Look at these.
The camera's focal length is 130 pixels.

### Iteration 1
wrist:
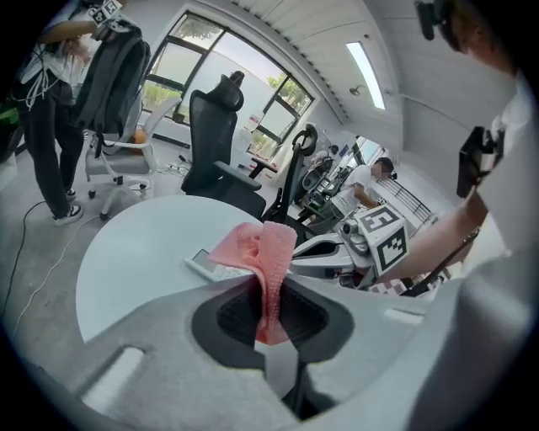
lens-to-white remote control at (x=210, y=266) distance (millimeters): 213
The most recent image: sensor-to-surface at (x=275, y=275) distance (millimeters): 85
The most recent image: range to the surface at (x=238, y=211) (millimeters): 419

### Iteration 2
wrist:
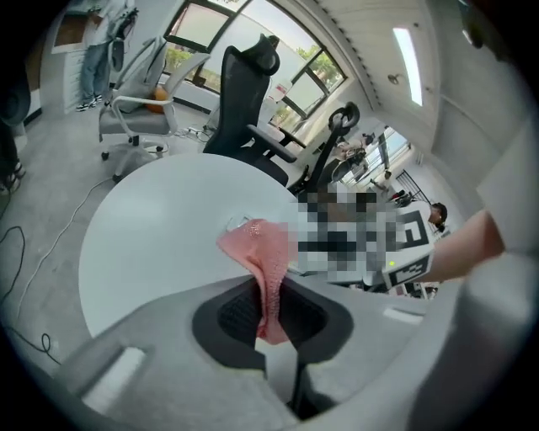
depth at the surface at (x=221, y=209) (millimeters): 203
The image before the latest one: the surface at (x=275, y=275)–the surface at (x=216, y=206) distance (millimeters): 332
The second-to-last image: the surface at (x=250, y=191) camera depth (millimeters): 1093
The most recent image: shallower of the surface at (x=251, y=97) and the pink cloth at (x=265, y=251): pink cloth at (x=265, y=251)
